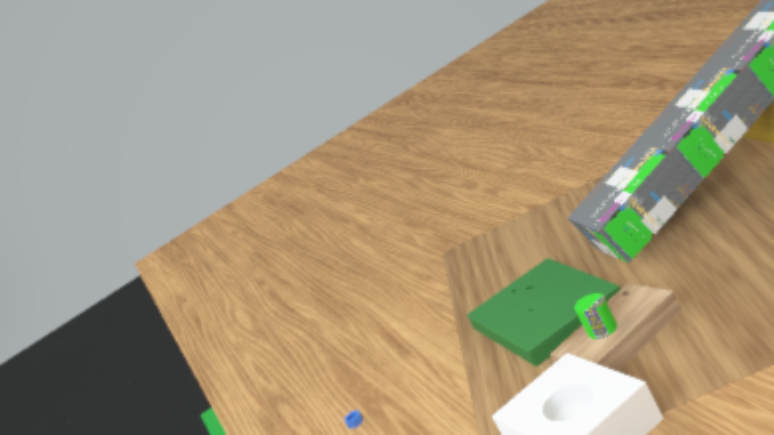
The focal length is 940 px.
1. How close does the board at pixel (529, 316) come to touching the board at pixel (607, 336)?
0.8 centimeters
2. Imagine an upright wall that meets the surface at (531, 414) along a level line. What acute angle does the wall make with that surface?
89°
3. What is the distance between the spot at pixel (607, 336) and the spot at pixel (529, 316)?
8.7 centimeters
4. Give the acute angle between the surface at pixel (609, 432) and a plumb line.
1°
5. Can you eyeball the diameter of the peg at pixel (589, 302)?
2.1 centimeters
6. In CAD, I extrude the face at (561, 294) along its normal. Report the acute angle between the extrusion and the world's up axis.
0°
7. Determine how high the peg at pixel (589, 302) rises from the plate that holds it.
2.3 centimeters
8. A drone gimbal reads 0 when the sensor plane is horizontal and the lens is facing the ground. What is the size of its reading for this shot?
71°
